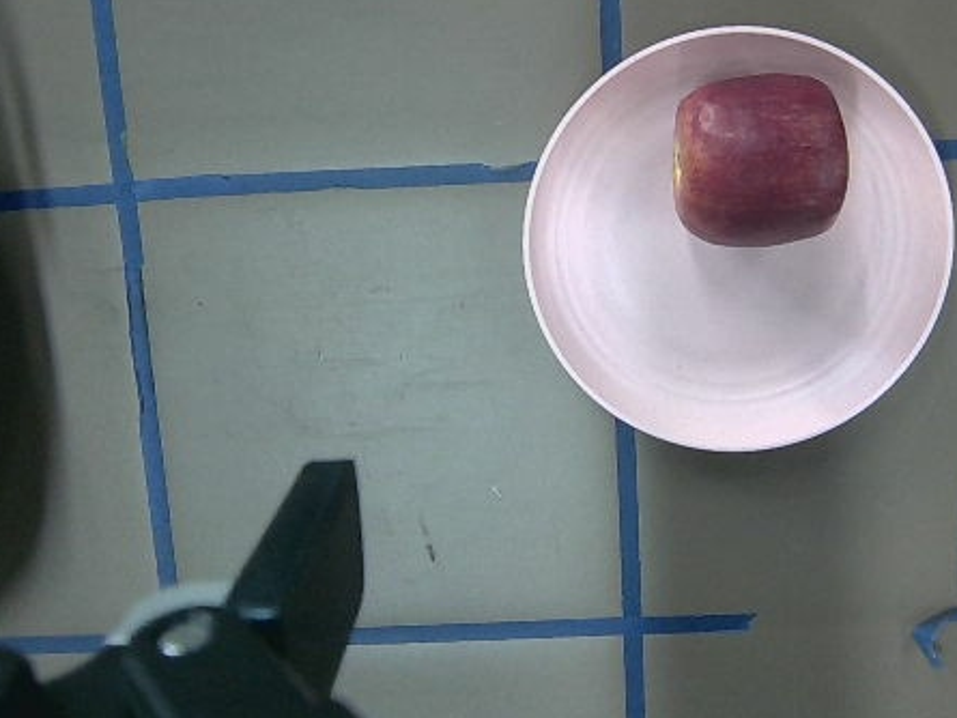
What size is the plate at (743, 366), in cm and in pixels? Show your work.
True size ≈ 19.6 cm
Edges: (523, 238), (953, 238)
Size in pixels = 953 - 523 = 430 px
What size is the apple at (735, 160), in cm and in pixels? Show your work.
True size ≈ 7.1 cm
Edges: (674, 160), (850, 160)
Size in pixels = 850 - 674 = 176 px
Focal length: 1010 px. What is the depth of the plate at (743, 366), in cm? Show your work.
Distance from the camera = focal length * true size / size in pixels = 1010 * 19.6 / 430 = 46.0 cm
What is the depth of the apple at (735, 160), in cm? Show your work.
Distance from the camera = focal length * true size / size in pixels = 1010 * 7.1 / 176 = 40.7 cm
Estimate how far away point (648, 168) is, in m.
0.47
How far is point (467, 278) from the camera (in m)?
0.49
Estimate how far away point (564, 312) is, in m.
0.48
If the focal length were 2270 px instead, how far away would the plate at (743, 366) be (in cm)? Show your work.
Distance from the camera = focal length * true size / size in pixels = 2270 * 19.6 / 430 = 103.5 cm
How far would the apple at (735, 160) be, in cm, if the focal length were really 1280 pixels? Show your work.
Distance from the camera = focal length * true size / size in pixels = 1280 * 7.1 / 176 = 51.6 cm
